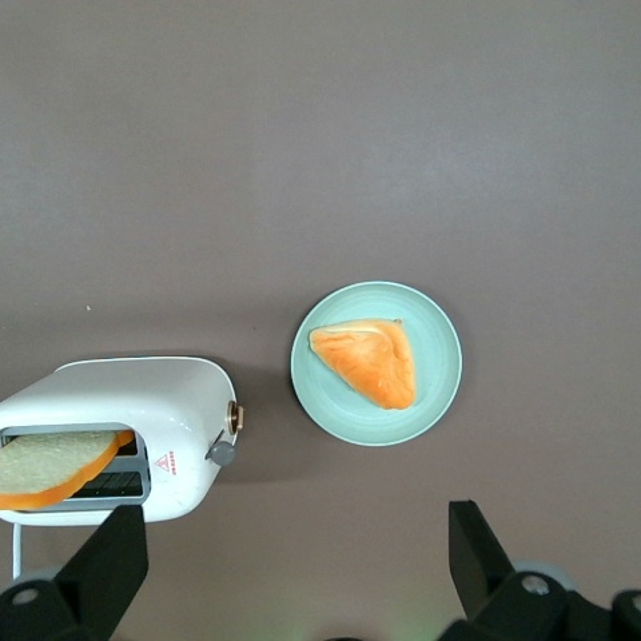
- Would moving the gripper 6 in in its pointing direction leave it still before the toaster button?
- Yes
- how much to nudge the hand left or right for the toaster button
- 4.1 in to the left
